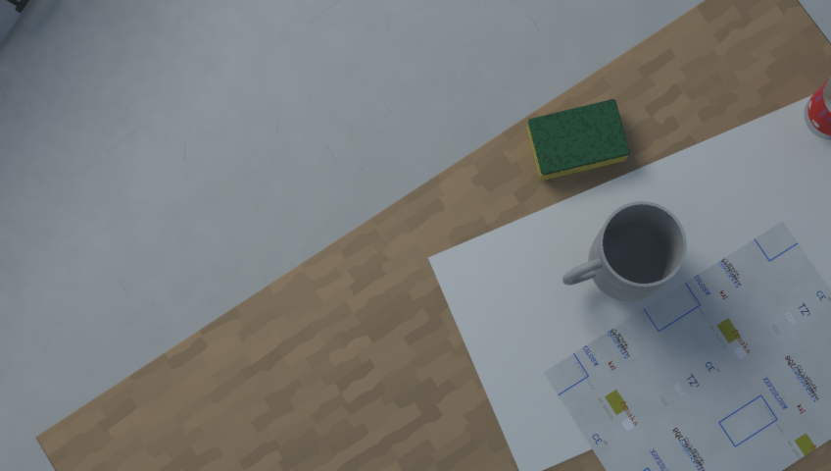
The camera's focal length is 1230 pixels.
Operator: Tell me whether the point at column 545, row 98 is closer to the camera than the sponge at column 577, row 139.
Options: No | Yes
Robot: No
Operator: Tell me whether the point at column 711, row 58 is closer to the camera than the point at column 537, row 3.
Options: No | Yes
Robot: Yes
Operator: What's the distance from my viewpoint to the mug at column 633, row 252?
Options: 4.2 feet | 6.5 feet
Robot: 4.2 feet
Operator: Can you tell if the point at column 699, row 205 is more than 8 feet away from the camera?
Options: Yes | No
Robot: No
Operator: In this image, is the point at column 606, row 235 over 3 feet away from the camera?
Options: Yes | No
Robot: Yes
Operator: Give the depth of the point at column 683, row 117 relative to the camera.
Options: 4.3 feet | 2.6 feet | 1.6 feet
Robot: 4.3 feet
